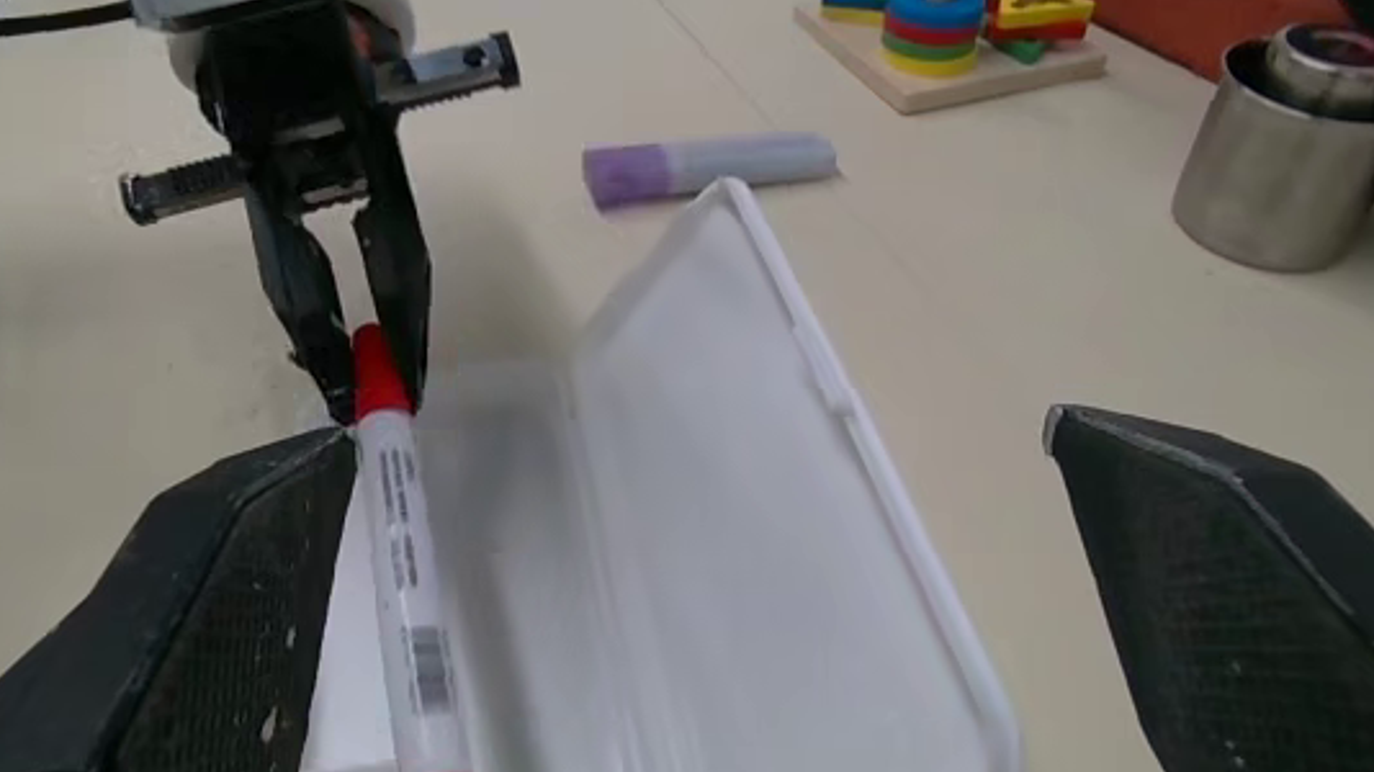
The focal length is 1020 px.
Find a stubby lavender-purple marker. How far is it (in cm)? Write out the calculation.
Pixel: (670, 168)
Edges: (585, 181), (829, 146)
Span in pixels = √((829 - 585)² + (181 - 146)²) = 246 px
Actual span ≈ 11.7 cm
Distance = focal length × actual span / span in pixels = 1020 × 11.7 / 246 = 48.5 cm
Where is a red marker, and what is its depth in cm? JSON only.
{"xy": [430, 747], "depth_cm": 19.2}
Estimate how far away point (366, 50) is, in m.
0.25
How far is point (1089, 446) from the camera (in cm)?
9.5
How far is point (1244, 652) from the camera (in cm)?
7.2
